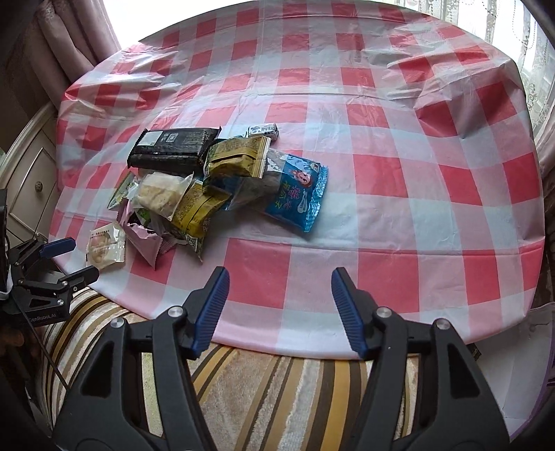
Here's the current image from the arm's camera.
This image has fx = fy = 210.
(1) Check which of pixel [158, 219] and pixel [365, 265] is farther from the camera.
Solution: Pixel [158, 219]
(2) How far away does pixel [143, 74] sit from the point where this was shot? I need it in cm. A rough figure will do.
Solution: 35 cm
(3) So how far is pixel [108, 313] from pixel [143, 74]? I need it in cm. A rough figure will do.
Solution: 52 cm
